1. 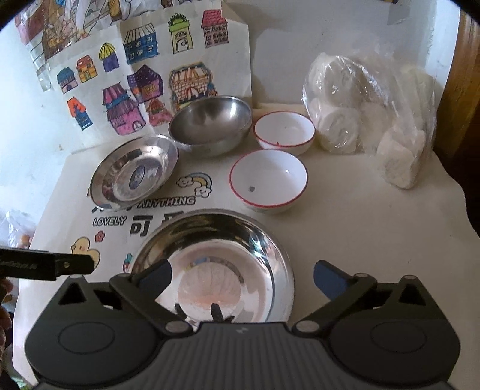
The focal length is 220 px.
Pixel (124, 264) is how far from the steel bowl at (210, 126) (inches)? around 9.3 inches
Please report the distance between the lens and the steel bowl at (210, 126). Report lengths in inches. around 12.9 inches
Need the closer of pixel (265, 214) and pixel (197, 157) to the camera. pixel (265, 214)
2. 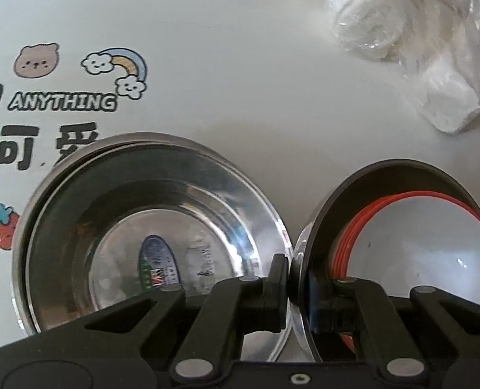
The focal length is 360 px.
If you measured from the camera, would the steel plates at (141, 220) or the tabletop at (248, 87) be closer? the steel plates
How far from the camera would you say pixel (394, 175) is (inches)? around 6.2 inches
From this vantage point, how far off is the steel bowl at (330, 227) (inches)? around 5.8 inches
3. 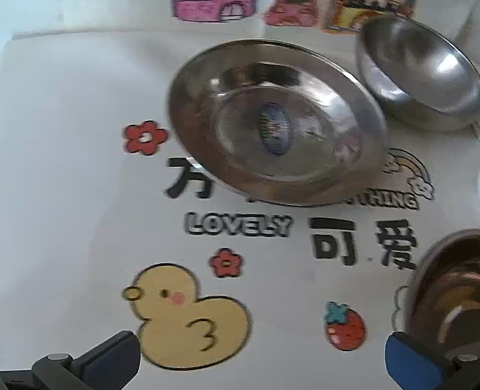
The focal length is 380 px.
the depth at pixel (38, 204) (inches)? around 8.8 inches
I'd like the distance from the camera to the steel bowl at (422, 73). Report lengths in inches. around 11.9 inches
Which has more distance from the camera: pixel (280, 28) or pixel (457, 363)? pixel (280, 28)
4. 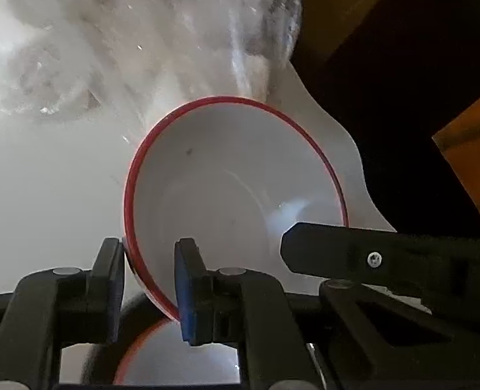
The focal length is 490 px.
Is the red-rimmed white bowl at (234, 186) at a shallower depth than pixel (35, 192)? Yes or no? yes
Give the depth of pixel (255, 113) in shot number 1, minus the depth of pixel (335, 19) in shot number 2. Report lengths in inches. 3.0 inches
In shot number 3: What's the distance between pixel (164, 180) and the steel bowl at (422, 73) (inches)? around 9.6 inches
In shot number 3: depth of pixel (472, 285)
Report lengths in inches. around 8.7 inches
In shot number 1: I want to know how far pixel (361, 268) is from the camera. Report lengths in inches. around 8.2 inches
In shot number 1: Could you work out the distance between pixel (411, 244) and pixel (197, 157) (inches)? around 12.8 inches
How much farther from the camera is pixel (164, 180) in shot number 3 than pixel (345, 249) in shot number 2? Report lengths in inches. 4.0 inches
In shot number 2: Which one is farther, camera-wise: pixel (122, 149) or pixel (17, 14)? pixel (17, 14)
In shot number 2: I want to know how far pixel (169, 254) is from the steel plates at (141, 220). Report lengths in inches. around 1.1 inches
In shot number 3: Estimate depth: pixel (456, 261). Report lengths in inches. around 8.6 inches
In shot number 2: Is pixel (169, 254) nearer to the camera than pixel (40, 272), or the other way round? pixel (40, 272)
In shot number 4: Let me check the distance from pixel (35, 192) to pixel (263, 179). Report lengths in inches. around 5.6 inches
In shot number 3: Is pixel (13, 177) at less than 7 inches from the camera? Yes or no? no
